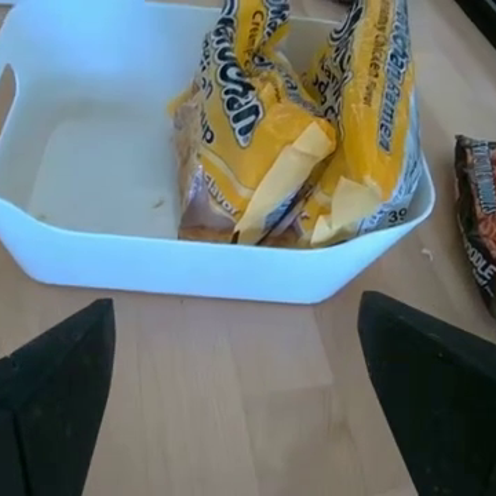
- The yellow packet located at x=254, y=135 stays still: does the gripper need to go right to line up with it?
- Yep
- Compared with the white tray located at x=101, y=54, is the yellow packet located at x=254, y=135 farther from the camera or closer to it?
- Closer
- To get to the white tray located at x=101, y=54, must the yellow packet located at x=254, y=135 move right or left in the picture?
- Left
